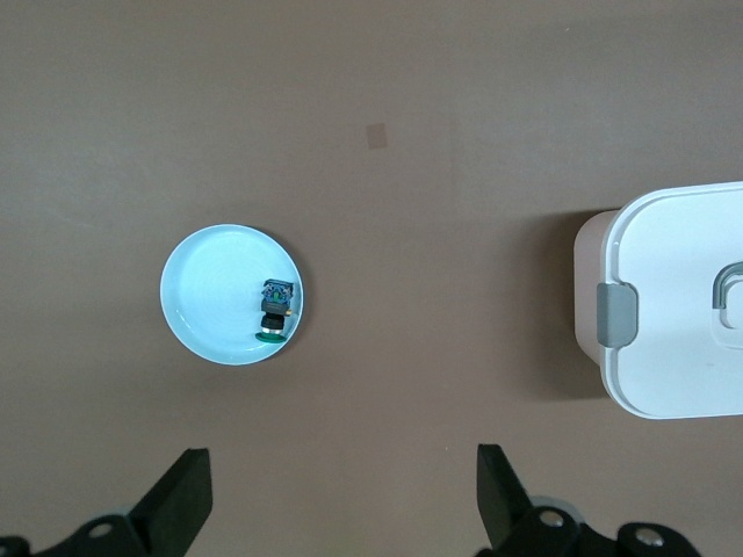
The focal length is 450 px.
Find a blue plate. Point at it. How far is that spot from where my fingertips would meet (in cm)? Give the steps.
Where the fingertips would meet: pixel (346, 453), depth ≈ 16.4 cm
Blue plate: pixel (215, 273), depth ≈ 58.9 cm
Forward = object depth - fingertip depth = 58.9 - 16.4 = 42.5 cm
Right of the fingertips ≈ -19.9 cm
Down from the fingertips ≈ -7.6 cm
Straight-line distance = √(forward² + right² + down²) = √(42.5² + (-19.9)² + (-7.6)²) = 47.5 cm
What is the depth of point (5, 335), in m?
0.608
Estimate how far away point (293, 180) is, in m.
0.573
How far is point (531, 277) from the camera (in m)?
0.592
